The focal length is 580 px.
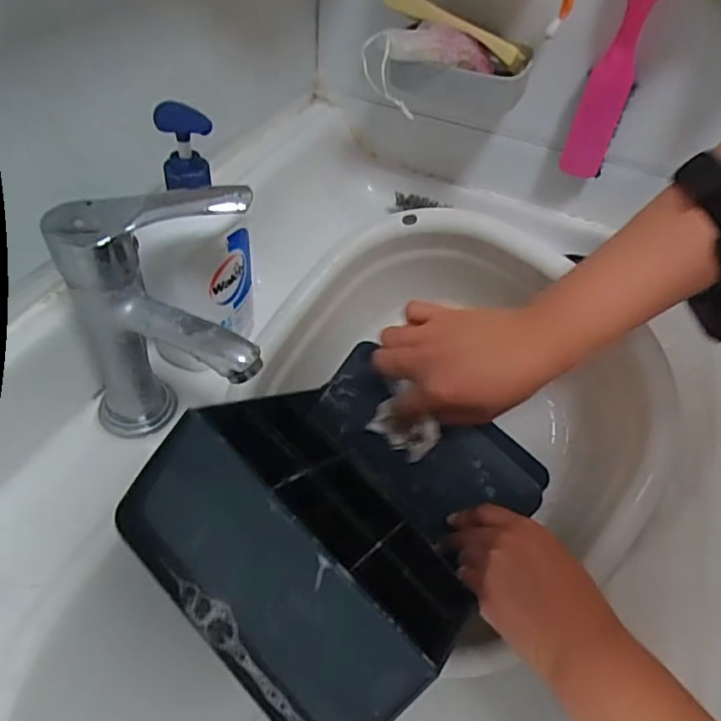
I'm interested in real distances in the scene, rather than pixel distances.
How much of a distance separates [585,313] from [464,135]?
359 mm

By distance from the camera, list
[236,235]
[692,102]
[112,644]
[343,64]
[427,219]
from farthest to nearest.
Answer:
[343,64]
[692,102]
[427,219]
[236,235]
[112,644]

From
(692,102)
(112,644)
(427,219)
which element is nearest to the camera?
(112,644)

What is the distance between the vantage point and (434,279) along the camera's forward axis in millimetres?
526

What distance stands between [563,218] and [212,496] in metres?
0.499

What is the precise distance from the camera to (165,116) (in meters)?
0.361

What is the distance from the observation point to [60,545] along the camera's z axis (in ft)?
1.231

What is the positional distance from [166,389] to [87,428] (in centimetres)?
6.4

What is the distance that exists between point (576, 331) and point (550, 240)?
321 mm

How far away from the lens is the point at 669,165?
572 millimetres

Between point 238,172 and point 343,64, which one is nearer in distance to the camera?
point 238,172

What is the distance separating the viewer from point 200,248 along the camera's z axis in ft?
1.356

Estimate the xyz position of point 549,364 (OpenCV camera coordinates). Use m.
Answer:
(0.116, 0.002, 0.357)

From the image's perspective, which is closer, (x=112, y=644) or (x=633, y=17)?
(x=112, y=644)

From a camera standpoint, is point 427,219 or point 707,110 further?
point 707,110

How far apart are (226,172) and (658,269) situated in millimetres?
400

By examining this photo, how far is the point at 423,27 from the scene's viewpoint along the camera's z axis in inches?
19.71

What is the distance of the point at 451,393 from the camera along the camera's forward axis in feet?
1.237

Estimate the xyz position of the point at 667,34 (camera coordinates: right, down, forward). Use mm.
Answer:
(259, -276, 489)

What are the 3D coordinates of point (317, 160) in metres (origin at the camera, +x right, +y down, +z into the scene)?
(-0.048, -0.219, 0.634)

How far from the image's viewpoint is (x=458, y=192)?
0.648 m

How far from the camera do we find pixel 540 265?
46.0 cm

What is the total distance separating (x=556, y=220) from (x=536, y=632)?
1.511 feet
